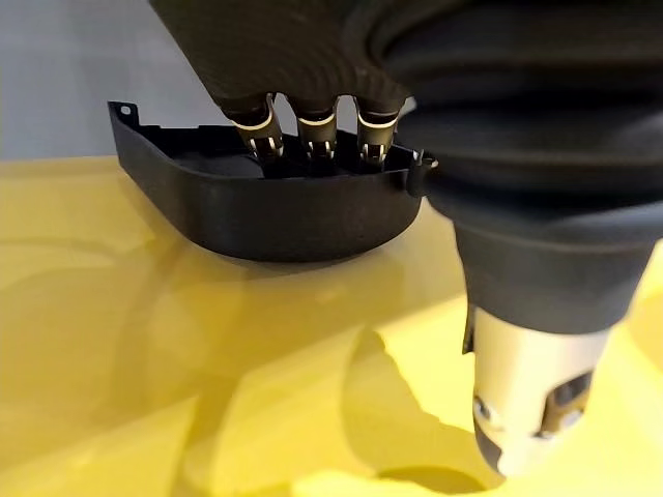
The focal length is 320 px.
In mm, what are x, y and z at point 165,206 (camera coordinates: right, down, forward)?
(-88, -31, 166)

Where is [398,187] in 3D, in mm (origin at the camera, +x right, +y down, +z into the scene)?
(30, -40, 165)

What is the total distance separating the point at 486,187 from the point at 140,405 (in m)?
0.130

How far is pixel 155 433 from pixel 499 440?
10.6 cm

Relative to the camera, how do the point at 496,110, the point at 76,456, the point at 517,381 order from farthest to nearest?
the point at 76,456
the point at 517,381
the point at 496,110

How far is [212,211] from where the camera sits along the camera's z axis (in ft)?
0.489

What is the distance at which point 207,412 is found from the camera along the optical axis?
11.7cm

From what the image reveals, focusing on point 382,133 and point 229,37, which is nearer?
point 229,37

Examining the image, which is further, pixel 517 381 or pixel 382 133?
pixel 382 133

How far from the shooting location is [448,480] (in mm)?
106

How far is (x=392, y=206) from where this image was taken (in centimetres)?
16.6

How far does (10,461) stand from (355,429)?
0.354ft

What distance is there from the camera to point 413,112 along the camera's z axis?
0.062 metres

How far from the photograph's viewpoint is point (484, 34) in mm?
45

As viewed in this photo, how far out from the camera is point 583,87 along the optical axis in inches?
1.70

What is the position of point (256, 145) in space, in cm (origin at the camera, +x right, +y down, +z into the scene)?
(-4.2, -6.3, 16.6)

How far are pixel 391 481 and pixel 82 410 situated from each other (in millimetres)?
108

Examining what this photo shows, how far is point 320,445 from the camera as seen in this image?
0.365ft

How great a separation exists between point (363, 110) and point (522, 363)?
0.435ft

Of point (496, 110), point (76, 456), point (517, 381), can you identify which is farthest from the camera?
point (76, 456)

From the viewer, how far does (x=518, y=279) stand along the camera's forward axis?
2.40 inches

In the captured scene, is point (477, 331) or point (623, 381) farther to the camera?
point (623, 381)
